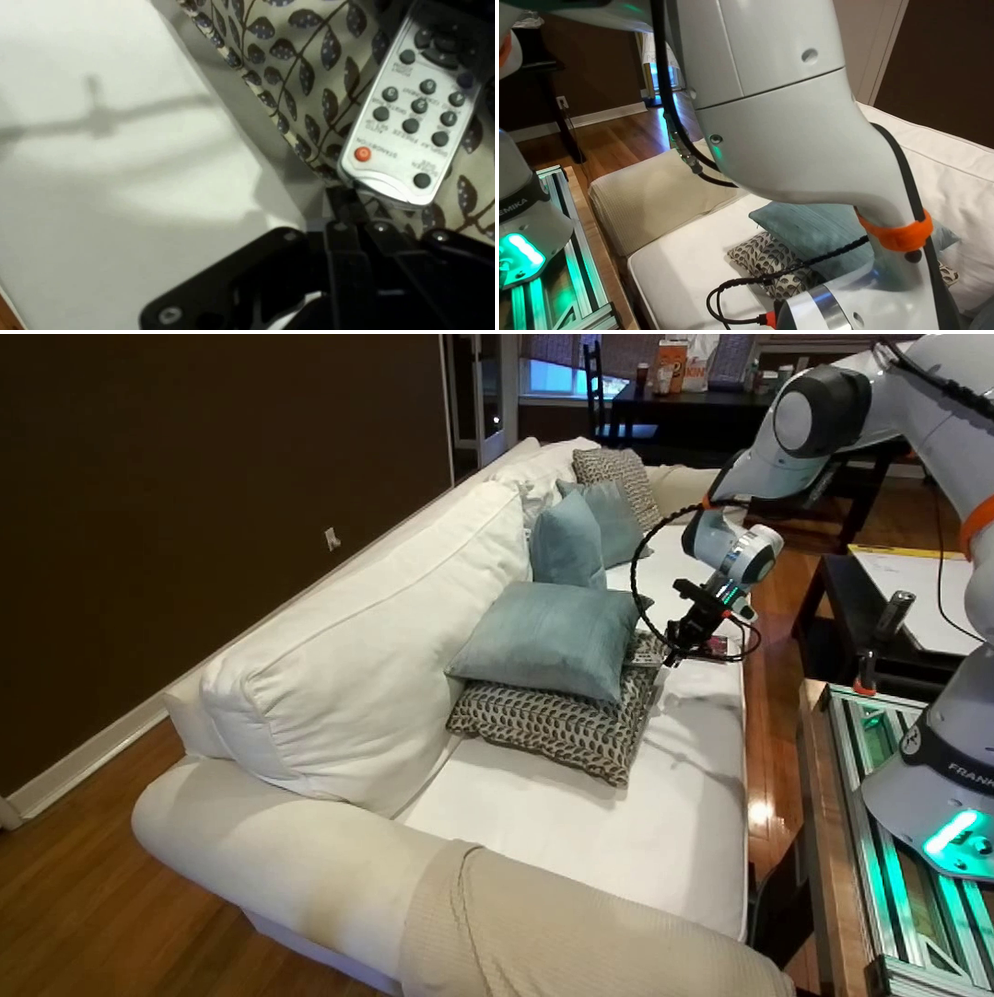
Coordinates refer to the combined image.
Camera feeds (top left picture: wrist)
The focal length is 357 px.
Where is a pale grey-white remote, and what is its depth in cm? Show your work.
Position in the image: (409, 112)
Edges: (373, 84), (467, 126)
Apparent size = sqrt((467 - 373)**2 + (126 - 84)**2) = 103 px
Real size ~ 4.6 cm
Distance from the camera = focal length * real size / apparent size = 357 * 4.6 / 103 = 15.9 cm
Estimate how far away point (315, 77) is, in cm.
21.1
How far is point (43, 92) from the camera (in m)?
0.301
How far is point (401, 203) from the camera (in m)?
0.155
